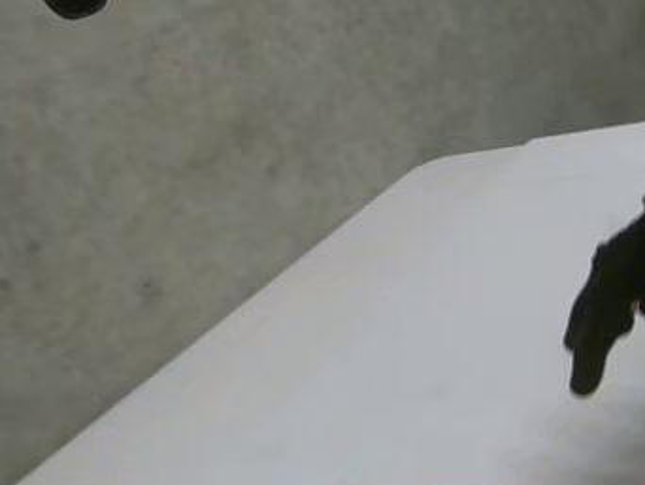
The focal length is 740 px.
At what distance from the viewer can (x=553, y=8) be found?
4.178ft

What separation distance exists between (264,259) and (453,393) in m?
0.398

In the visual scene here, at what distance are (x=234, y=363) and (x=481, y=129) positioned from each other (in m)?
0.607

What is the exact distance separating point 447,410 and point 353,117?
0.542 meters

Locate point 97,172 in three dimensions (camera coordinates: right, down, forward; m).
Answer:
(-0.216, -0.068, 0.723)

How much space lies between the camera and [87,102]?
716 millimetres

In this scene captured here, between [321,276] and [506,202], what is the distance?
0.207 meters

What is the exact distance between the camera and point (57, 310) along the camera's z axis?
2.285 ft

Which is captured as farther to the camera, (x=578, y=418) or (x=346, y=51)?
(x=346, y=51)

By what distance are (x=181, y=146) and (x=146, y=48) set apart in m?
0.107

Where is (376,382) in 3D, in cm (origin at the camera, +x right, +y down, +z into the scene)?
(3.9, 10.0, 54.5)

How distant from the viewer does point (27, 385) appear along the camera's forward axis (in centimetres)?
67.9

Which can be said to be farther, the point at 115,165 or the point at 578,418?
the point at 115,165

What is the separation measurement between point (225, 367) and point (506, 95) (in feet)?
2.314

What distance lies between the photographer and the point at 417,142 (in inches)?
40.31

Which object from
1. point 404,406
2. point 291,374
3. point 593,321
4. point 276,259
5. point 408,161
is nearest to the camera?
point 593,321

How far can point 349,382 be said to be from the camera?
0.561 m

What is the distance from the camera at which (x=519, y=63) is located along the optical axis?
119.5cm

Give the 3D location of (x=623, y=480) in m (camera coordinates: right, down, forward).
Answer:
(0.147, 0.116, 0.363)

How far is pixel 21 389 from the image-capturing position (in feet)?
2.220

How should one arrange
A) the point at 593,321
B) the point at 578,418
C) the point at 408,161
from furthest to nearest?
the point at 408,161, the point at 578,418, the point at 593,321

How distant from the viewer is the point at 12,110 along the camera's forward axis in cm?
67.1
